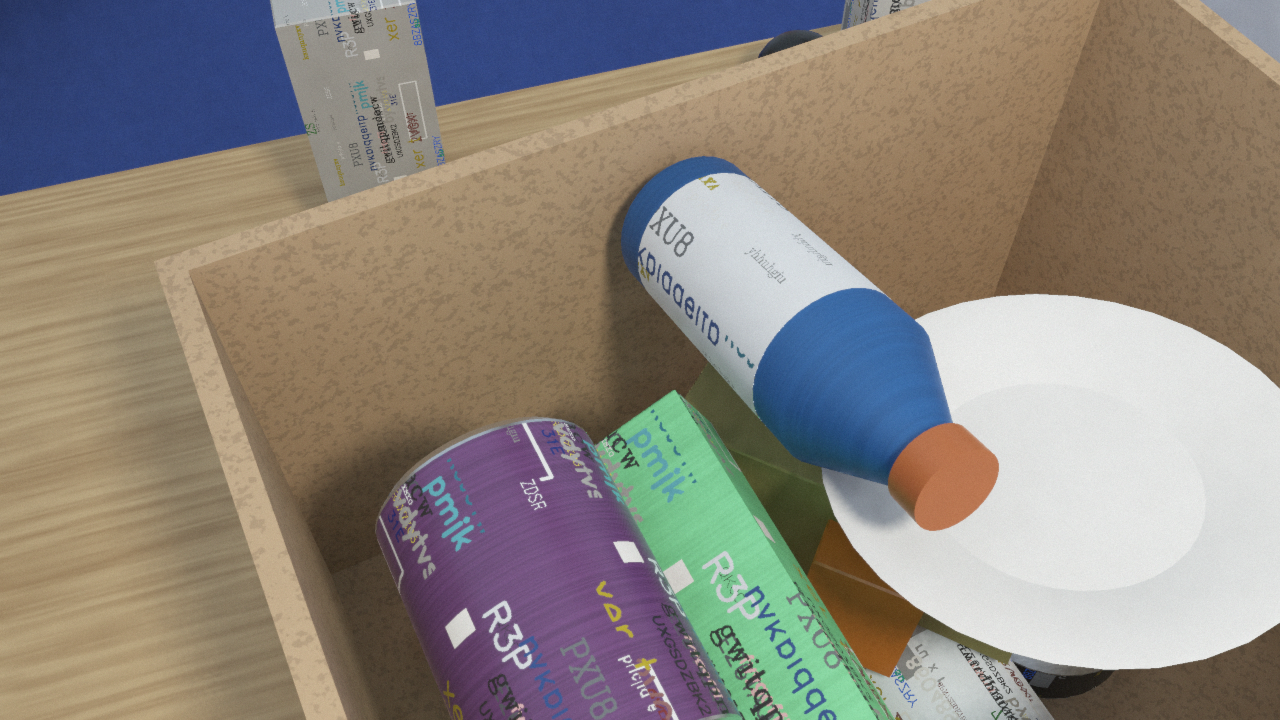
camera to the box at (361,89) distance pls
575mm
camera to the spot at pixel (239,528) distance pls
577mm
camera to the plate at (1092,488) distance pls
397mm
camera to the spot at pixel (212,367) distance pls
362mm
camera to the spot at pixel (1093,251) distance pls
567mm
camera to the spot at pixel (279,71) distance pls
2014mm
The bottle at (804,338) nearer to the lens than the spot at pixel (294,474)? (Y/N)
Y
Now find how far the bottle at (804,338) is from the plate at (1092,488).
117mm
